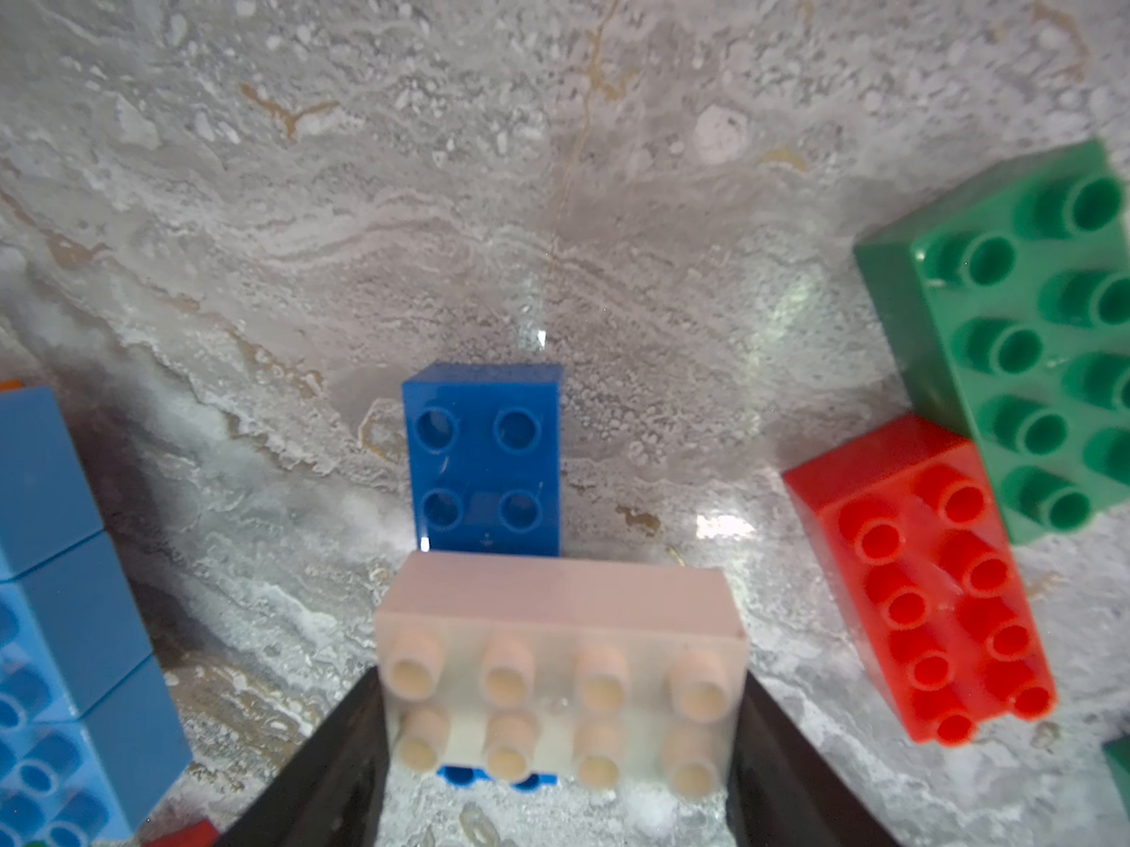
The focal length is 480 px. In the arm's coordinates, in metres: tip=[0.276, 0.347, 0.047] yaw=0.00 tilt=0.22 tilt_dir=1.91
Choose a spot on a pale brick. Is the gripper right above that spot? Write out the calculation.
Pale brick: pixel (563, 617)
Where the gripper would land: (553, 694)
Error right in the picture ≈ 0.002 m
Error up in the picture ≈ 0.022 m
Picture right, in the arm's axes = (cos(yaw), sin(yaw)) = (cos(0.00), sin(0.00)) = (1.000, 0.000)
Picture up, in the arm's axes = (-sin(yaw), cos(yaw)) = (0.000, 1.000)
Move = error right × picture right + error up × picture up = 0.002 × (1.000, 0.000) + 0.022 × (0.000, 1.000) = (0.002, 0.022) m
Target = tip + move = (0.276, 0.347) + (0.002, 0.022) = (0.278, 0.369) m
Distance to move = √(0.002² + 0.022²) = 0.022 m
Lined up (within 0.02 m)? 0.022 ≥ 0.02, so no
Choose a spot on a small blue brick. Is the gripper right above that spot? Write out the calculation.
Small blue brick: pixel (485, 460)
Where the gripper would land: (553, 694)
Error right in the picture ≈ -0.015 m
Error up in the picture ≈ 0.041 m
Picture right, in the arm's axes = (cos(yaw), sin(yaw)) = (cos(0.00), sin(0.00)) = (1.000, 0.000)
Picture up, in the arm's axes = (-sin(yaw), cos(yaw)) = (0.000, 1.000)
Move = error right × picture right + error up × picture up = -0.015 × (1.000, 0.000) + 0.041 × (0.000, 1.000) = (-0.015, 0.041) m
Target = tip + move = (0.276, 0.347) + (-0.015, 0.041) = (0.261, 0.388) m
Distance to move = √((-0.015)² + 0.041²) = 0.044 m
Lined up (within 0.02 m)? 0.044 ≥ 0.02, so no
